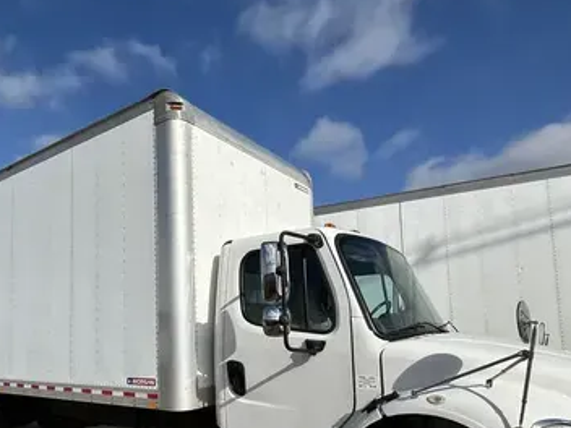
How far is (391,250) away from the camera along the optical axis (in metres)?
4.82

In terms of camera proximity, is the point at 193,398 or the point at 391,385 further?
the point at 193,398

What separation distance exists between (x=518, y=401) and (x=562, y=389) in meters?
0.32

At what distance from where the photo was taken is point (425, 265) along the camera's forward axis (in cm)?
789

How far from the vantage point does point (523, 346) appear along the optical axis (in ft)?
12.4

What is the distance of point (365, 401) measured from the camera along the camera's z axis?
364 cm

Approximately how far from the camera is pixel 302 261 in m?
4.16

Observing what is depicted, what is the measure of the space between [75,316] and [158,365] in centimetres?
133

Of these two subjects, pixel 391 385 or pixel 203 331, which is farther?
pixel 203 331

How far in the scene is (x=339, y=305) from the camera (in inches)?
153

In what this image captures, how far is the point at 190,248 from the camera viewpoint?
14.7 ft

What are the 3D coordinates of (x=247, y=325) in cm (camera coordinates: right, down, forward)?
(-31, 91, 428)

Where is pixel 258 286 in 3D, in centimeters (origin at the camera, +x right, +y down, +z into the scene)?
(-23, 61, 442)

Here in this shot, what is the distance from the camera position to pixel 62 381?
5.19 m

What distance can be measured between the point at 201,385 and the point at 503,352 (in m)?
2.35

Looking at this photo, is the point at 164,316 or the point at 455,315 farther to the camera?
the point at 455,315

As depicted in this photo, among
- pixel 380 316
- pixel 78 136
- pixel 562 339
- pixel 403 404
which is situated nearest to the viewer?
pixel 403 404

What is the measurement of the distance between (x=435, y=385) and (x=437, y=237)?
4714mm

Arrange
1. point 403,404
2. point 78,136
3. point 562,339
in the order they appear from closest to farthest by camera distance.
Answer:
point 403,404 → point 78,136 → point 562,339

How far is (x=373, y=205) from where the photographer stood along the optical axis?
8.45 meters

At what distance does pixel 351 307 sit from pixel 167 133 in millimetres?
2126

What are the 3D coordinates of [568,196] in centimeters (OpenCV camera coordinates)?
(353, -16, 729)

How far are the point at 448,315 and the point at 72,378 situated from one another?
16.7ft
